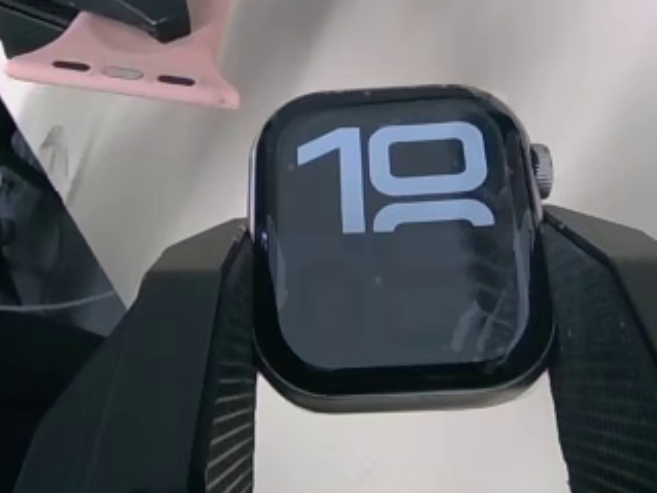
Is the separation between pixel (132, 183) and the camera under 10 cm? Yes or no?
no
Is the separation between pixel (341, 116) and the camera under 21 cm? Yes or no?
yes
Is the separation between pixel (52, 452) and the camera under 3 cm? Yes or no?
no
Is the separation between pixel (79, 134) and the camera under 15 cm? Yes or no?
no
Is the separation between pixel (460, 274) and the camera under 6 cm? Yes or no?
no
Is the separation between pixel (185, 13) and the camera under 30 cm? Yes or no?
yes
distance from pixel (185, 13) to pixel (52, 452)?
approx. 7.3 cm
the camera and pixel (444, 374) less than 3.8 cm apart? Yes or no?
no
